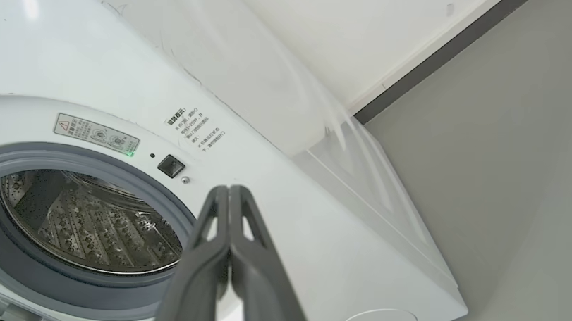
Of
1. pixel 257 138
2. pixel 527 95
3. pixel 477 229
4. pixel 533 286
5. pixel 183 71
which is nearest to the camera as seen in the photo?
pixel 183 71

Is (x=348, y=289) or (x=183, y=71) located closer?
(x=183, y=71)

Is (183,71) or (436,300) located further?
(436,300)

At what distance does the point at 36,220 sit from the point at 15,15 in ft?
1.472

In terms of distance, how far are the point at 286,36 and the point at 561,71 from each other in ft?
1.791

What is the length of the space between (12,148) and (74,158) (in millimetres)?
69

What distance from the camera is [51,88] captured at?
0.279m

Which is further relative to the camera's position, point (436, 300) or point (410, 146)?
point (410, 146)

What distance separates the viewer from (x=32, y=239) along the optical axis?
520 mm

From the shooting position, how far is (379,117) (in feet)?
3.346

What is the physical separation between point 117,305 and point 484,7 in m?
0.987

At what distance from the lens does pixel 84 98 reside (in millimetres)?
287

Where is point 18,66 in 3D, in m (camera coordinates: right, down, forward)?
(-0.227, -0.082, 0.266)

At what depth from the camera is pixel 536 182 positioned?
2.033ft

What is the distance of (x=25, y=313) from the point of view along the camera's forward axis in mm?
491

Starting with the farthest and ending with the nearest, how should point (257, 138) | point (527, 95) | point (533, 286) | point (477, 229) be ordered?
point (527, 95)
point (477, 229)
point (533, 286)
point (257, 138)

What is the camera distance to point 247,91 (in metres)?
0.379

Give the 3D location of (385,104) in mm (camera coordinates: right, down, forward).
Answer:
(263, -152, 1013)

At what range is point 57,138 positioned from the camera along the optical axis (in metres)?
0.329

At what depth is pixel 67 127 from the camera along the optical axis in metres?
0.322

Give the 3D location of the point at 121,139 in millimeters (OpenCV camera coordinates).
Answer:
(-168, -22, 337)

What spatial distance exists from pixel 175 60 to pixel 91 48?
0.069m

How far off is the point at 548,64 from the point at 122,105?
79.0 centimetres
